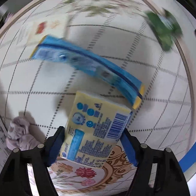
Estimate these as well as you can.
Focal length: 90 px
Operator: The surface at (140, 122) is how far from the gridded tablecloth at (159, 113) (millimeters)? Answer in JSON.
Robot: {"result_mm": 44}
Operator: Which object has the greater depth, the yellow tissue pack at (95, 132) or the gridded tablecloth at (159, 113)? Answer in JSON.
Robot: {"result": "gridded tablecloth"}
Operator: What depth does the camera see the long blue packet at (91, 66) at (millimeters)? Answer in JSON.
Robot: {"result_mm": 108}
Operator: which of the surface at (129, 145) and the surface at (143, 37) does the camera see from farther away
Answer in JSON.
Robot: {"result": "surface at (143, 37)"}
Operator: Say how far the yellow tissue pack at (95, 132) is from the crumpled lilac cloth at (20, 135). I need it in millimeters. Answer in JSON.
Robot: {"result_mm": 141}
